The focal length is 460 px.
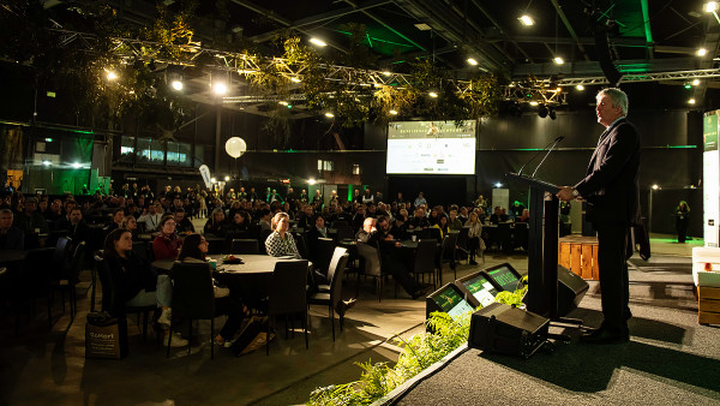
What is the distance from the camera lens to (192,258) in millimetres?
4672

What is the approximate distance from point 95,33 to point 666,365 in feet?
22.2

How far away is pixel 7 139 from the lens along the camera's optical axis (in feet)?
50.8

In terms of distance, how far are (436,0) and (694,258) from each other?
5851 mm

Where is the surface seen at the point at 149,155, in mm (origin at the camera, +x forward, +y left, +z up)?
(22047, 10049, 2262)

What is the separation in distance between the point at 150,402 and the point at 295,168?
20877 mm

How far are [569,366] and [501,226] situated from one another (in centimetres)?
1068

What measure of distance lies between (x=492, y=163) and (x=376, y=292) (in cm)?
1319

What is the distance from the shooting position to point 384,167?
21.3 metres

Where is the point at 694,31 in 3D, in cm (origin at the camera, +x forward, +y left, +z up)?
(1018, -736, 377)

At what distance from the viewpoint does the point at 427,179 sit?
20859 millimetres

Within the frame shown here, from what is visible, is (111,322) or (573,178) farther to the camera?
(573,178)

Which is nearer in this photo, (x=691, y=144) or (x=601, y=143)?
(x=601, y=143)

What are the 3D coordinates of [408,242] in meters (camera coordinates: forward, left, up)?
(8.12, -0.85, -0.69)

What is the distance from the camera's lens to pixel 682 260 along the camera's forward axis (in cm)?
979

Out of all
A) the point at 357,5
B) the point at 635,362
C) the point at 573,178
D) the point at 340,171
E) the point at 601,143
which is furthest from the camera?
the point at 340,171

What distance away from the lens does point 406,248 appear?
24.4ft

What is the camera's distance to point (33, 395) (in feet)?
11.0

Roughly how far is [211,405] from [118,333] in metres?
1.42

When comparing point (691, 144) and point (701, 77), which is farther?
point (691, 144)

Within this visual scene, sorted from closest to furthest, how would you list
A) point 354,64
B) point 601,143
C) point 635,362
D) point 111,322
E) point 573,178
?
point 635,362 → point 601,143 → point 111,322 → point 354,64 → point 573,178

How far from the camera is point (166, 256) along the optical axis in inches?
219

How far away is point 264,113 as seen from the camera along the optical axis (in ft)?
76.6
